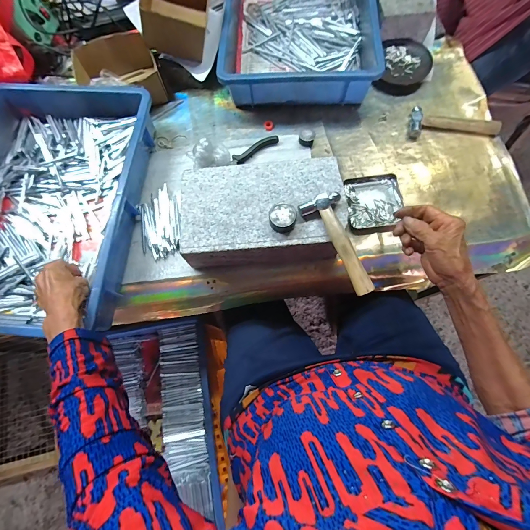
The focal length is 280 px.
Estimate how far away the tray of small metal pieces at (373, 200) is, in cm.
49.4
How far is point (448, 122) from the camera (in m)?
0.509
